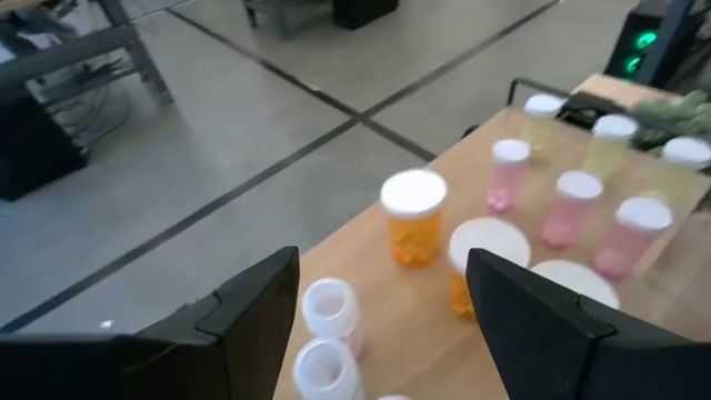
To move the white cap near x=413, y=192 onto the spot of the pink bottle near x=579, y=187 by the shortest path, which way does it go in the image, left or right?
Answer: right
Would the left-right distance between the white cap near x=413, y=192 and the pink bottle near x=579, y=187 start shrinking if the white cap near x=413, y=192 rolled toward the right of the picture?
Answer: yes
